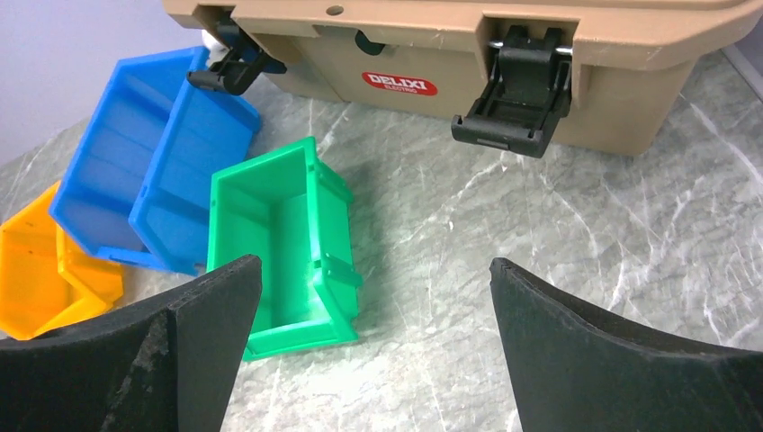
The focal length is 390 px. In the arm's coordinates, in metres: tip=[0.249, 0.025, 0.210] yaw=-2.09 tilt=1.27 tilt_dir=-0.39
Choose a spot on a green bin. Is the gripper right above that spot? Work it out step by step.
Green bin: at (282, 198)
Where the gripper would land: (477, 319)
Error right in the picture ≈ -0.204 m
Error up in the picture ≈ 0.138 m
Picture right, in the arm's axes = (cos(yaw), sin(yaw)) = (cos(-2.09), sin(-2.09)) = (-0.496, -0.868)
Picture up, in the arm's axes = (-sin(yaw), cos(yaw)) = (0.868, -0.496)
Move = error right × picture right + error up × picture up = -0.204 × (-0.496, -0.868) + 0.138 × (0.868, -0.496) = (0.221, 0.109) m
Goal = tip + move = (0.249, 0.025) + (0.221, 0.109) = (0.470, 0.134) m
Distance to move = √(0.221² + 0.109²) = 0.246 m
Lined up (within 0.02 m)? 0.246 ≥ 0.02, so no
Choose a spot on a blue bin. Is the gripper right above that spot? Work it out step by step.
Blue bin: at (170, 130)
Where the gripper would land: (477, 319)
Error right in the picture ≈ -0.271 m
Error up in the picture ≈ 0.182 m
Picture right, in the arm's axes = (cos(yaw), sin(yaw)) = (cos(-2.09), sin(-2.09)) = (-0.496, -0.868)
Picture up, in the arm's axes = (-sin(yaw), cos(yaw)) = (0.868, -0.496)
Move = error right × picture right + error up × picture up = -0.271 × (-0.496, -0.868) + 0.182 × (0.868, -0.496) = (0.292, 0.145) m
Goal = tip + move = (0.249, 0.025) + (0.292, 0.145) = (0.541, 0.170) m
Distance to move = √(0.292² + 0.145²) = 0.326 m
Lined up (within 0.02 m)? 0.326 ≥ 0.02, so no
